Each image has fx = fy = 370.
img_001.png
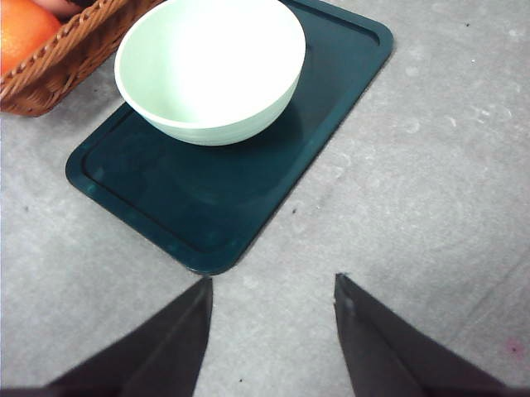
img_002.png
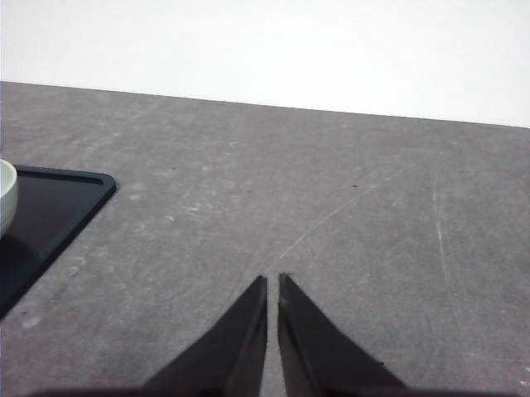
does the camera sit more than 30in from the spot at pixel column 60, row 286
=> no
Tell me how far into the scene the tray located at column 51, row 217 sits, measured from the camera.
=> 14.0in
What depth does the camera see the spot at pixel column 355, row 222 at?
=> 15.3in
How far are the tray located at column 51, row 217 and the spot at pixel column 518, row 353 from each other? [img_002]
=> 15.9in
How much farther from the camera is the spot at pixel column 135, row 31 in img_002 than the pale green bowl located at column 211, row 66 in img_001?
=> 13.3in
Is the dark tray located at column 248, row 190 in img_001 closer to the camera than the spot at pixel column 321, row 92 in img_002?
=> yes
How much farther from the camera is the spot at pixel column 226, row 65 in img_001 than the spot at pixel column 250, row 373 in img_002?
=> 9.2in
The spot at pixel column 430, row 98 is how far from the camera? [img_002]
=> 26.4in
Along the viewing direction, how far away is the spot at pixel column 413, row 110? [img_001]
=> 11.8in
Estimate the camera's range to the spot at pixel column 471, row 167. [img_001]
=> 10.8in
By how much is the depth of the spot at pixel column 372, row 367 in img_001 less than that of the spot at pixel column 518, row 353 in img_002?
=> 6.8in
